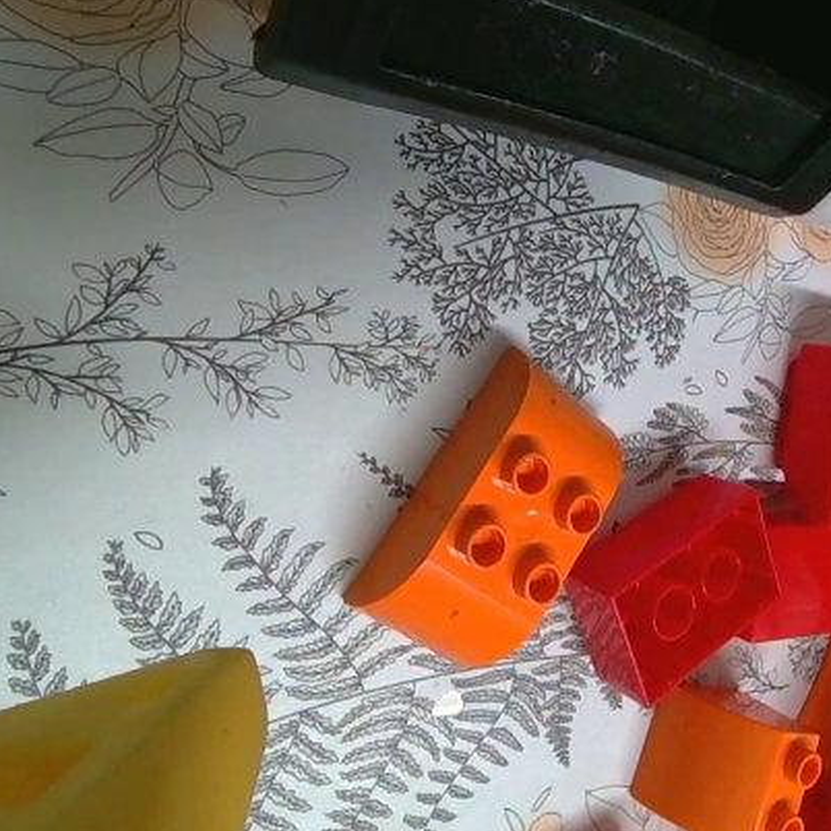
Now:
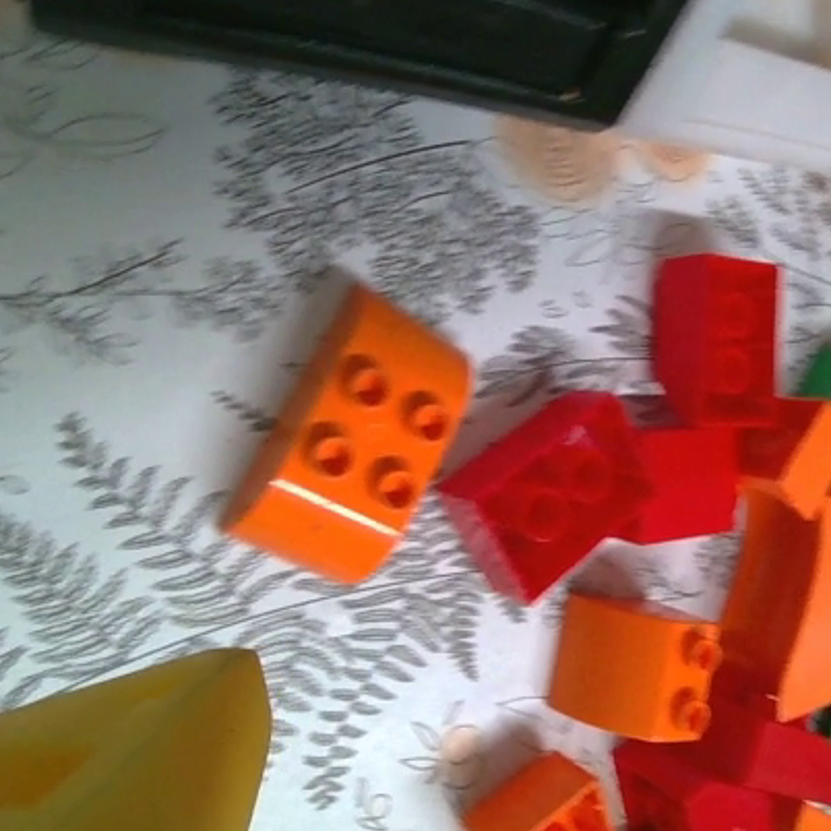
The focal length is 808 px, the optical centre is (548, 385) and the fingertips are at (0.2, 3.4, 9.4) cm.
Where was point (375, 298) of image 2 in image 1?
[533, 368]
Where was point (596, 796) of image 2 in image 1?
out of view
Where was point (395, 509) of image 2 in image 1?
[538, 602]
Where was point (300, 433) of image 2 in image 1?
[454, 514]
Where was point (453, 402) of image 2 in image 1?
[605, 491]
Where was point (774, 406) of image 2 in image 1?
out of view
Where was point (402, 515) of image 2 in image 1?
[541, 607]
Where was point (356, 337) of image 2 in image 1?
[521, 416]
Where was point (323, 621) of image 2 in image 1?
[432, 698]
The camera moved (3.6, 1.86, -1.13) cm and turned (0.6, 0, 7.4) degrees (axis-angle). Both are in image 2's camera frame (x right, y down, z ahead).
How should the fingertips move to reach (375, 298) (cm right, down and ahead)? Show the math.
Same point in image 1: (533, 368)
Lens distortion: small
With the camera's turn undone = (533, 368) rotated by (-0.6, 0, -7.4) degrees = (531, 379)
Shift in x = 531 − 375 = 156 px
Pixels from centre = 531 − 548 = -17 px
Depth = (focal length × move right − pixels from centre × move ahead) / shift = (808 × 3.6 − (-17) × (-1.13)) / 156 = (2908.8 − 19.21) / 156 = 2889.59 / 156 = 18.5 cm
Right of the camera = (x − centre x) × depth / focal length = (375 − 548) × 18.5 / 808 = -4.0 cm
Down from the camera = (y − centre y) × depth / focal length = (298 − 385) × 18.5 / 808 = -2.0 cm
From the fingertips = (right, down, depth) − fingertips = (-4.0, -2.0, 18.5) − (0.2, 3.4, 9.4) = (-4.2, -5.4, 9.1) cm
If I closed now, would that point be between the fingertips? no
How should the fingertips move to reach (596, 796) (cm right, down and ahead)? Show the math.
Same point in image 1: out of view, so can't triangulate
Depth by eye ≈ 20.4 cm
Right of the camera = (x − centre x) × depth / focal length = (596 − 548) × 20.4 / 808 = 1.2 cm
Down from the camera = (y − centre y) × depth / focal length = (796 − 385) × 20.4 / 808 = 10.4 cm
From the fingertips = (right, down, depth) − fingertips = (1.2, 10.4, 20.4) − (0.2, 3.4, 9.4) = (1.0, 7.0, 11.0) cm
If I closed now, would that point be between the fingertips? no
